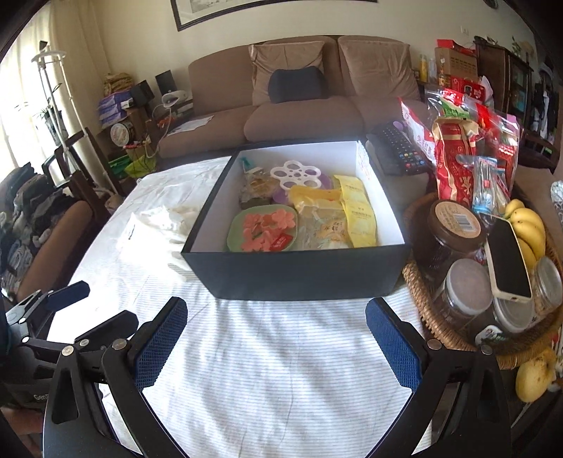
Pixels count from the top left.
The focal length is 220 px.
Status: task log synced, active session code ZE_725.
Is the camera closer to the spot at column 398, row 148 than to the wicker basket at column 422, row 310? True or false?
False
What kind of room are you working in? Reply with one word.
Lounge
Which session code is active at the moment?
The active session code is ZE_725.
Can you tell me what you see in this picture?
An open gripper faces a table with a white cloth, where an open box of mixed items sits near a basket of jars and bananas, with a brown sofa behind.
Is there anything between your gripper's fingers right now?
No, the gripper is open and isn't holding anything.
